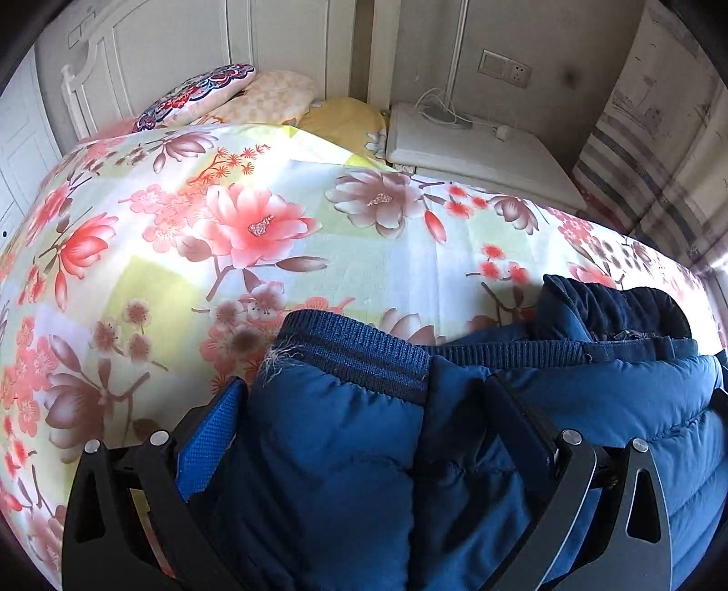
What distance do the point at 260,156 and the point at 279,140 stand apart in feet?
0.107

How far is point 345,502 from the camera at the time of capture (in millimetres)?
78

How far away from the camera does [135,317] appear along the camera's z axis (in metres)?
0.124

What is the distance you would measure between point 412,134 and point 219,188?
59.1cm

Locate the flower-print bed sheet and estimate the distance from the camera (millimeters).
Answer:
[255, 218], 196 millimeters

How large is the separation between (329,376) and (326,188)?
0.570ft

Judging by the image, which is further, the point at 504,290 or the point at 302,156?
the point at 302,156

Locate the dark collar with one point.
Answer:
(610, 309)

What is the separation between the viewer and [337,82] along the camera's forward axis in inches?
27.37

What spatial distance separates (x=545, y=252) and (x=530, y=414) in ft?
0.598

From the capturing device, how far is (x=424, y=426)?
0.341ft

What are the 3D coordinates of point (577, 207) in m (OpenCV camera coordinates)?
(0.563, -0.249, 0.561)

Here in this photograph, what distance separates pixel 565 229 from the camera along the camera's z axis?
0.227 metres

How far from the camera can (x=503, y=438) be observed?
3.43 inches

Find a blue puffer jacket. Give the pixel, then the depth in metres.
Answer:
(345, 454), 0.091 metres

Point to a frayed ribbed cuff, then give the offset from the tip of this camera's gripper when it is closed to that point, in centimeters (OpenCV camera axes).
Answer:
(355, 350), offset (-0.4, -1.5, -2.1)

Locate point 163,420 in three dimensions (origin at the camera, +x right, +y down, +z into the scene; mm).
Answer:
(-110, 65, 114)

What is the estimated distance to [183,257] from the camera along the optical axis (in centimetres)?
15.4

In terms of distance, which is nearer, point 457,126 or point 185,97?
point 185,97

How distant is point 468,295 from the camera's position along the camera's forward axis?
0.176 meters

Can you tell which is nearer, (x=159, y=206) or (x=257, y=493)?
(x=257, y=493)
